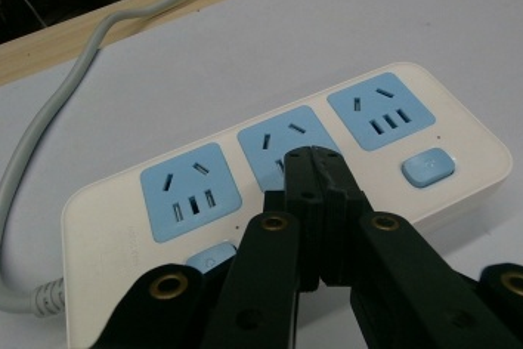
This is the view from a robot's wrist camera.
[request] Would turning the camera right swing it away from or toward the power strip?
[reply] Away from.
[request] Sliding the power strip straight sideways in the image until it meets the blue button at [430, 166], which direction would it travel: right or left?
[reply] Right.
